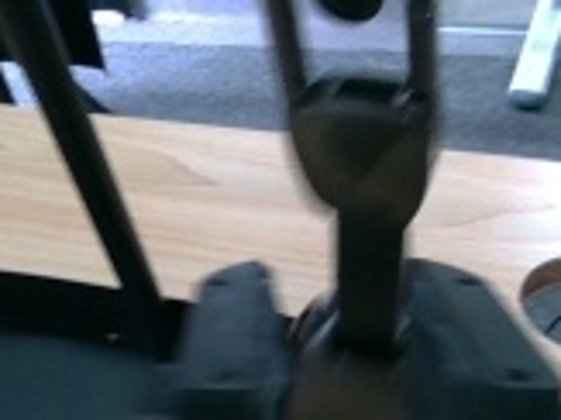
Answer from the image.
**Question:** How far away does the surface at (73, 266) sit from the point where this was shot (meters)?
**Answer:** 0.337 m.

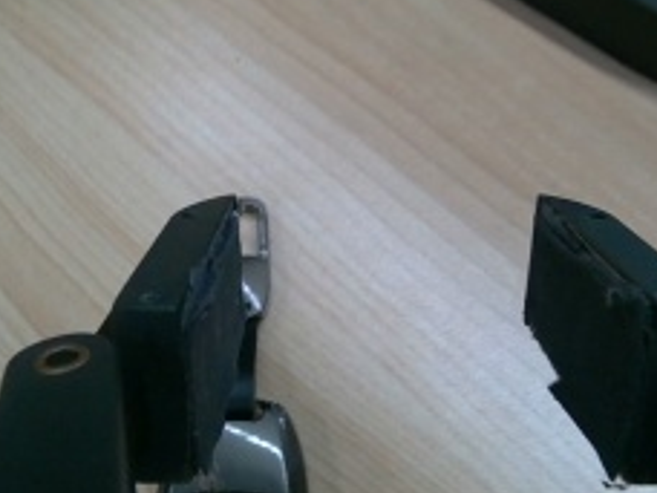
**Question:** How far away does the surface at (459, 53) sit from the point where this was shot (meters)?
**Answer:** 0.236 m.

